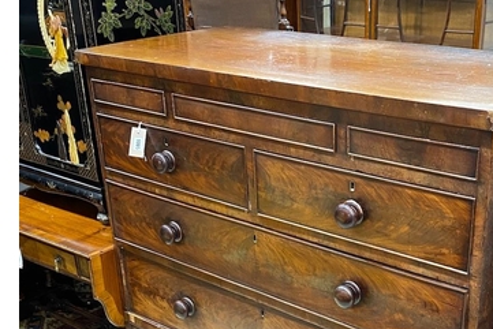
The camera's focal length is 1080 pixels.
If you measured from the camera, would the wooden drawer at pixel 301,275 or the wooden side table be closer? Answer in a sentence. The wooden drawer is nearer.
